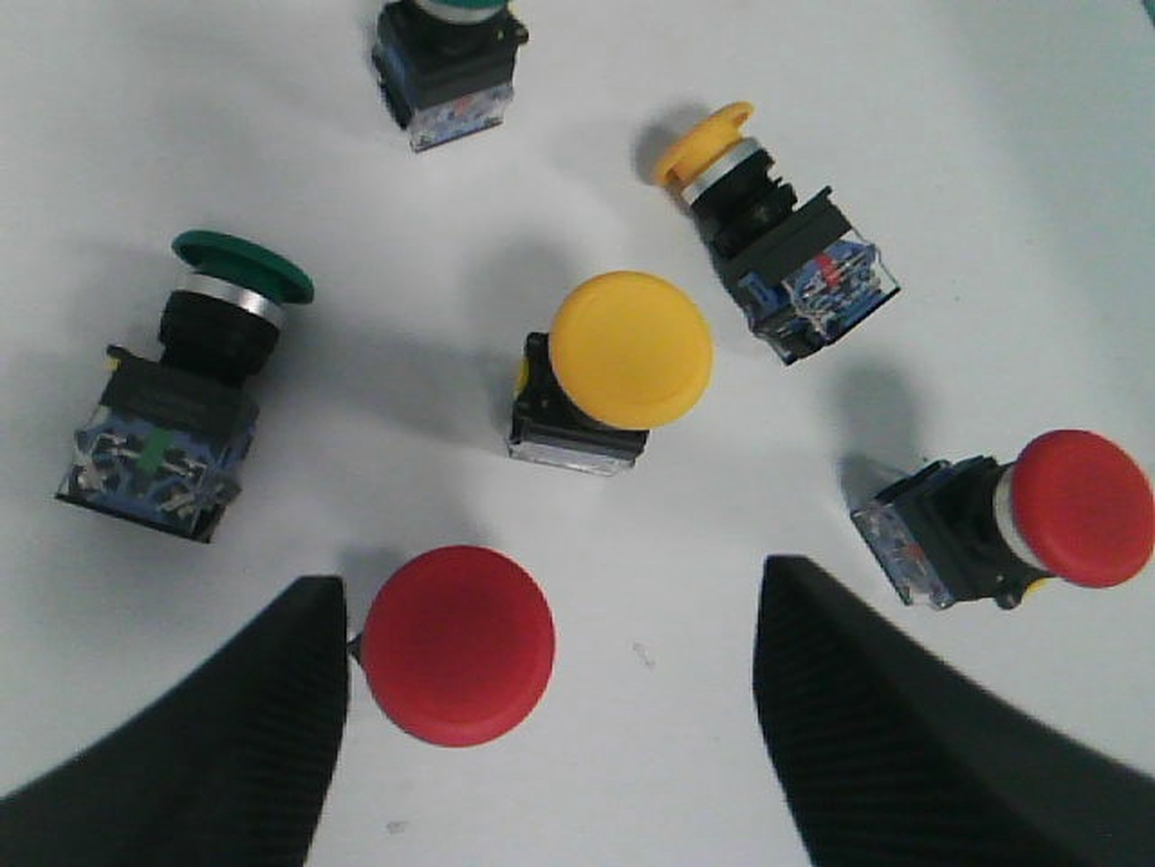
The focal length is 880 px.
Q: If this image loads line by line from the top down, which of the red button seen at (459, 627) or the yellow button seen at (632, 351) appears on screen first?
A: the yellow button
Q: Reading the photo as a north-up map, which of the red button seen at (459, 627) or the yellow button seen at (632, 351) would you reach first when walking in from its southern edge?
A: the red button
